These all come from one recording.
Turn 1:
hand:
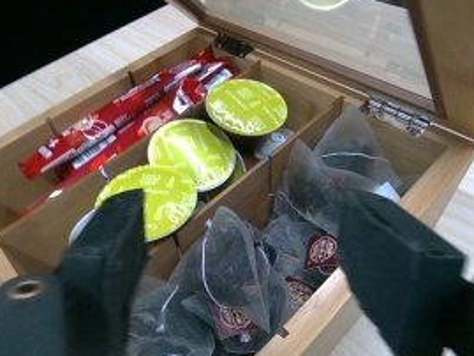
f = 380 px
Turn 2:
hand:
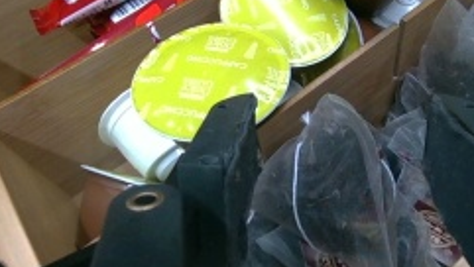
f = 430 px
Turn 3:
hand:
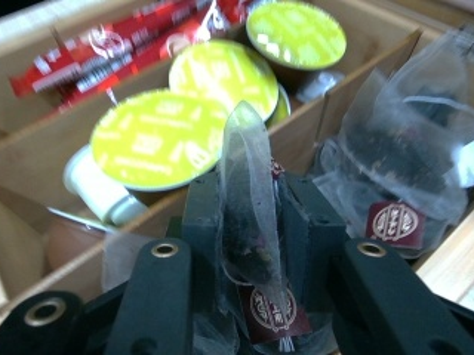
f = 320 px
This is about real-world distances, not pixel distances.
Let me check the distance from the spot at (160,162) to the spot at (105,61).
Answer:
8.5 cm
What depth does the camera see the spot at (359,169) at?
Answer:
13.1 cm
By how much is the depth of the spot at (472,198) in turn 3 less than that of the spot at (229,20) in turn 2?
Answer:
5.0 cm
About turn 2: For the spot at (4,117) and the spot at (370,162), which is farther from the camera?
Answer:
the spot at (4,117)
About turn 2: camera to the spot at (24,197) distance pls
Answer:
15.2 cm
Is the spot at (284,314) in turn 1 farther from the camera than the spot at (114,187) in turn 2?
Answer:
yes
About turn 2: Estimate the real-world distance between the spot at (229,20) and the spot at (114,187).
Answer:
7.4 cm
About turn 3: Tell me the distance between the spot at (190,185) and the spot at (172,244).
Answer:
3.1 cm
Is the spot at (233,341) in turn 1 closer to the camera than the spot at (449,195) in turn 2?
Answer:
no
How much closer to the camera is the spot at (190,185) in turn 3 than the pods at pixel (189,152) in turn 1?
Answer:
12.9 cm
